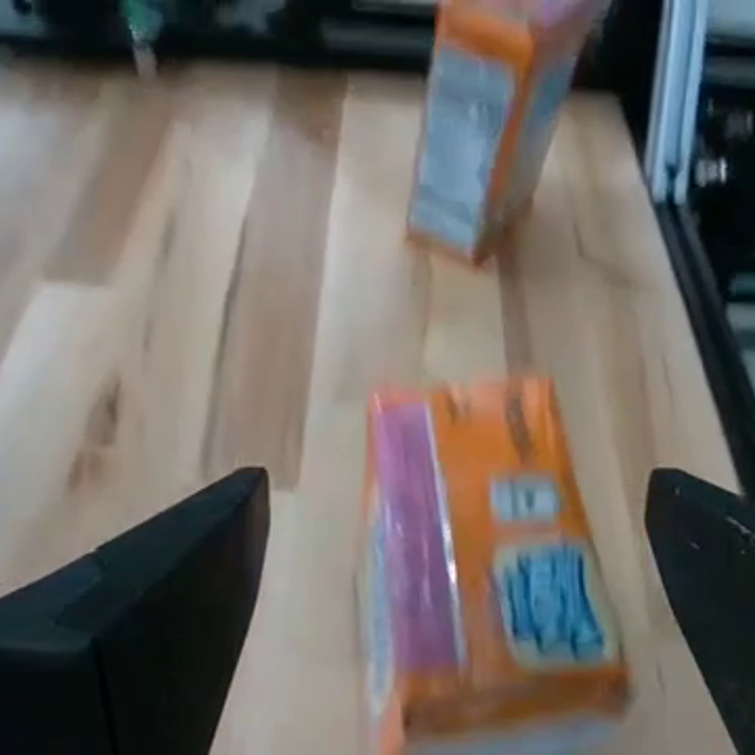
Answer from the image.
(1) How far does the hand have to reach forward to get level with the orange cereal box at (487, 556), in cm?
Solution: 1.4
